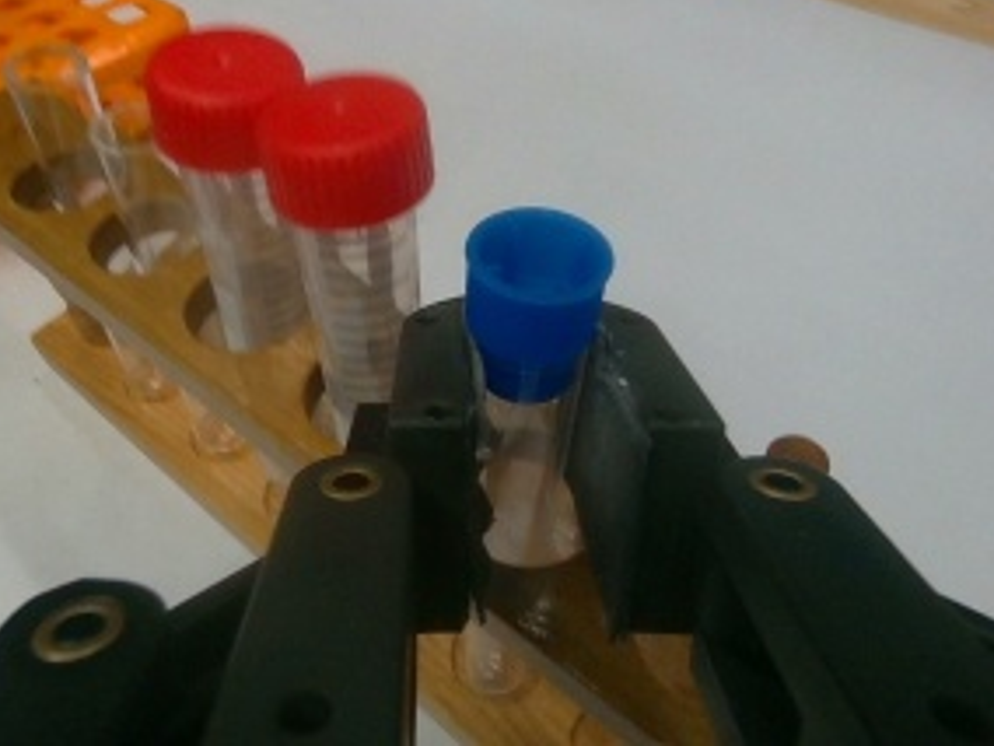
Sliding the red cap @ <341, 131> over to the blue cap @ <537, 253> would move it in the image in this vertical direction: down.
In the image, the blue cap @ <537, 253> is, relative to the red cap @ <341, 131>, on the right.
